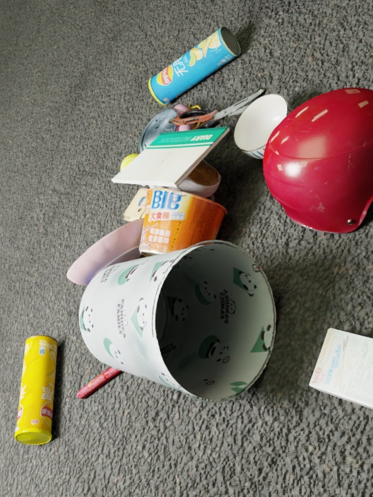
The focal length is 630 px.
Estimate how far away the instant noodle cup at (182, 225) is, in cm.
112.4
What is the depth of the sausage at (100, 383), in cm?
119.6
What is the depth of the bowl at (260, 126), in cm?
111.7
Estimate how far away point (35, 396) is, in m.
1.254
